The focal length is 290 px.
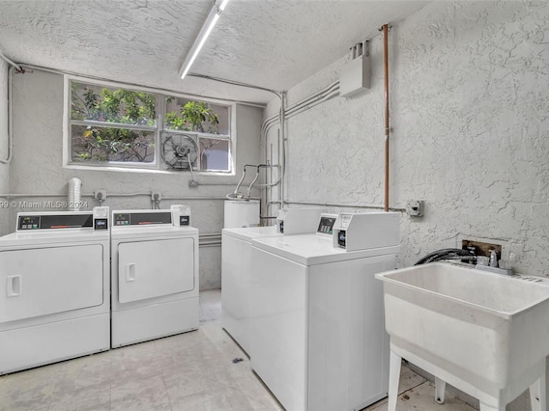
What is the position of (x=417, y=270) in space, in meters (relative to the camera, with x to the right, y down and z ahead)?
(0.84, 0.38, 1.70)

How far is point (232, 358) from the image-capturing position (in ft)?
7.76

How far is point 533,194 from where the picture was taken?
62.2 inches

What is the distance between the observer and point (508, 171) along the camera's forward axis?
1.67 meters

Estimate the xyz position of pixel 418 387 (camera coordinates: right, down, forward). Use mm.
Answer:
(1005, 1267, 2012)

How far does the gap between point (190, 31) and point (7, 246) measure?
218cm

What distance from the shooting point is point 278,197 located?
3.99 m

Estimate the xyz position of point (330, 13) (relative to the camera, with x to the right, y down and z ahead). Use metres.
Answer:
(0.42, -1.45, 2.19)

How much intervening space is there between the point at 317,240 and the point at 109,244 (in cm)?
179

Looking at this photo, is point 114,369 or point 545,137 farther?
point 114,369

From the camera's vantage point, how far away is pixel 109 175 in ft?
11.5

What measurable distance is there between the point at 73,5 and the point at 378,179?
2667 mm

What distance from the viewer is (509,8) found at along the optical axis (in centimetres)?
166

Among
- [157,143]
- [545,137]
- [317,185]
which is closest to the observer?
[545,137]

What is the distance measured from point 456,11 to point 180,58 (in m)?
2.37

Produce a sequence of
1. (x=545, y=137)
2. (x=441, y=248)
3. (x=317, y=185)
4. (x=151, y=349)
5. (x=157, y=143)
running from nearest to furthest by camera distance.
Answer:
(x=545, y=137), (x=441, y=248), (x=151, y=349), (x=317, y=185), (x=157, y=143)

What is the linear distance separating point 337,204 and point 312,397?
1.76 meters

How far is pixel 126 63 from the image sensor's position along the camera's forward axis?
301cm

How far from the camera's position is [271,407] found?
1805 mm

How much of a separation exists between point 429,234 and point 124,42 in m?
3.03

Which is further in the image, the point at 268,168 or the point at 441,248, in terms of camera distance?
the point at 268,168

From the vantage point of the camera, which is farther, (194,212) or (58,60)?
(194,212)

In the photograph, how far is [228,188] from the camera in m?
4.22
